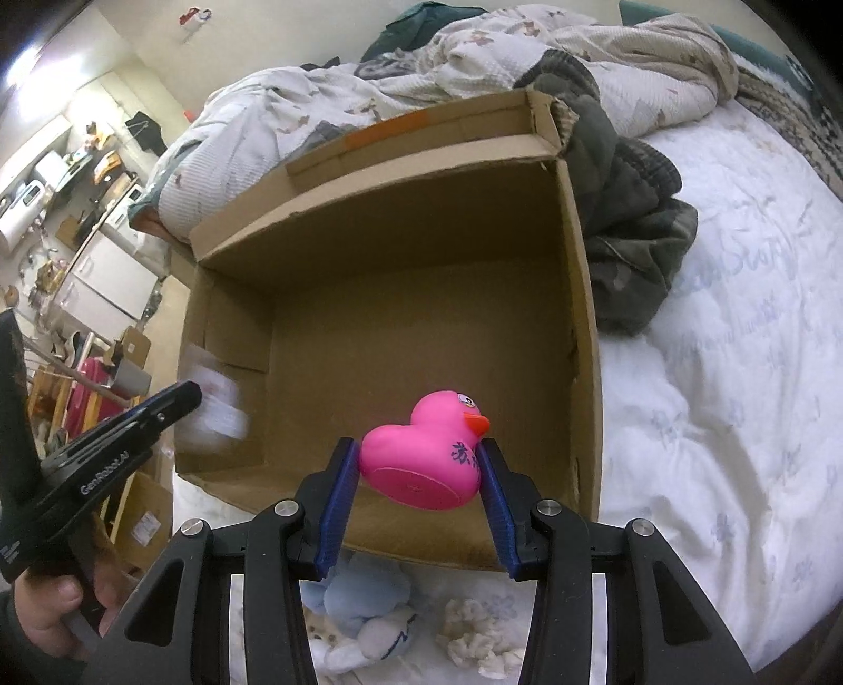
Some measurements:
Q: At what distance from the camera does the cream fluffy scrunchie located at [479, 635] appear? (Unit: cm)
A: 14 cm
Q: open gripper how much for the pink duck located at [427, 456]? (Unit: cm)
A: 4 cm
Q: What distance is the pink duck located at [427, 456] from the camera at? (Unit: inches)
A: 4 in
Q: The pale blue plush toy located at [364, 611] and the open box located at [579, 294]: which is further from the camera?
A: The pale blue plush toy
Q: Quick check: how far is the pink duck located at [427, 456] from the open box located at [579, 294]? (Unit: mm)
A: 90 mm
